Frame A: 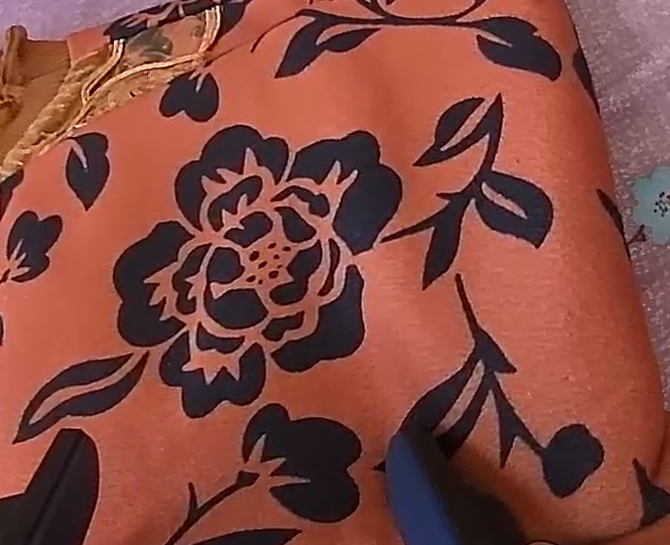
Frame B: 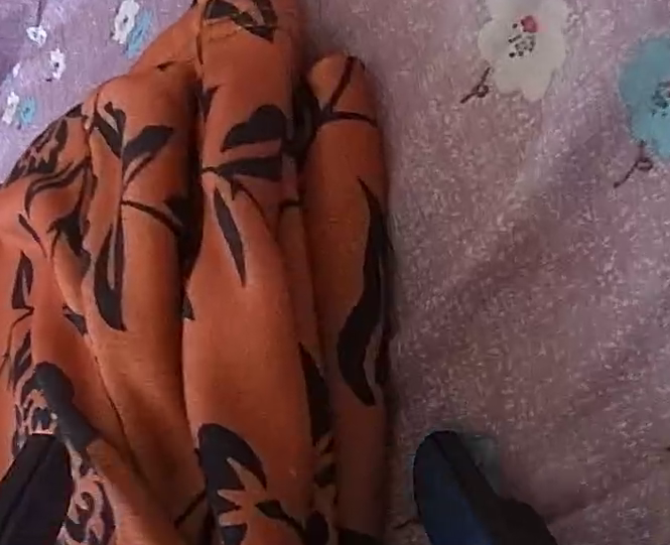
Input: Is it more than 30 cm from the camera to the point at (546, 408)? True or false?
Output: false
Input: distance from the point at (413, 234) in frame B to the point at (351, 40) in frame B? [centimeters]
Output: 5.9 cm
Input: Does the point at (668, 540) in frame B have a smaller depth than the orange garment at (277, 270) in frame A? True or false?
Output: true
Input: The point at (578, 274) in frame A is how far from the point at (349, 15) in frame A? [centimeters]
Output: 10.3 cm
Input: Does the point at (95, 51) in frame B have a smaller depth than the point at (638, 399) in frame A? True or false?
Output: false
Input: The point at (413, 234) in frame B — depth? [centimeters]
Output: 13.2 cm
